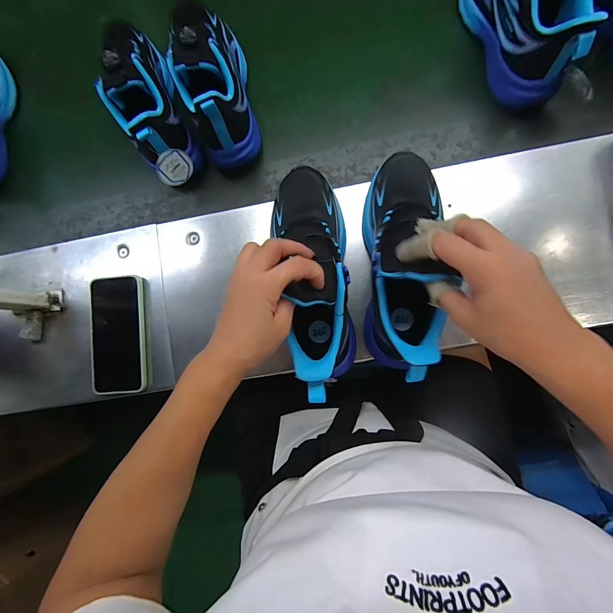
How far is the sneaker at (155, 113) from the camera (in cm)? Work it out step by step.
Edge pixels: (101, 34), (198, 170)
Actual span across the line of sight ≈ 22.9 cm
Span in pixels = sqrt((198 - 101)^2 + (170 - 34)^2) = 167 px
Focal length ≈ 310 px
Distance from the camera = focal length * actual span / span in pixels = 310 * 22.9 / 167 = 42.5 cm
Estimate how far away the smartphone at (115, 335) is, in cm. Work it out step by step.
Edge pixels: (115, 277), (120, 394)
Actual span across the line of sight ≈ 16.6 cm
Span in pixels = sqrt((120 - 115)^2 + (394 - 277)^2) = 117 px
Distance from the camera = focal length * actual span / span in pixels = 310 * 16.6 / 117 = 44.0 cm
